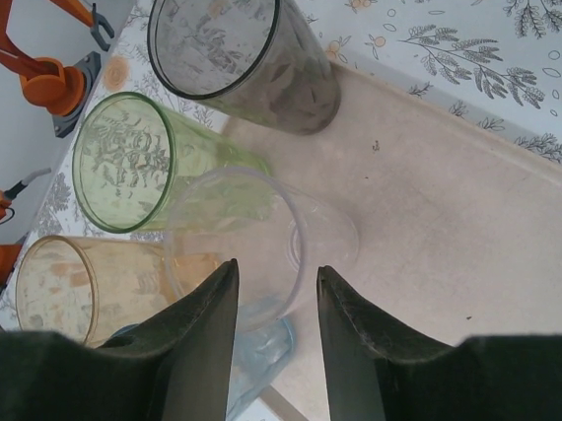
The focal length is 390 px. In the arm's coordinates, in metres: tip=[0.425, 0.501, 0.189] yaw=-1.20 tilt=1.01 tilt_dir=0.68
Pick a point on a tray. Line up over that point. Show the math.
Tray: pixel (475, 228)
Where the gripper would land: (376, 260)
Error right in the image ≈ 0.069 m
Error up in the image ≈ 0.024 m
Image right, in the arm's axes = (cos(yaw), sin(yaw)) = (cos(-1.20), sin(-1.20)) = (0.362, -0.932)
Image up, in the arm's axes = (-sin(yaw), cos(yaw)) = (0.932, 0.362)
Move = error right * image right + error up * image up = 0.069 * (0.362, -0.932) + 0.024 * (0.932, 0.362) = (0.047, -0.056) m
New position = tip + move = (0.425, 0.501) + (0.047, -0.056) = (0.472, 0.445) m
Length of the move = sqrt(0.047^2 + (-0.056)^2) = 0.073 m
Lined up before the move (within 0.02 m)? 0.073 >= 0.02, so no
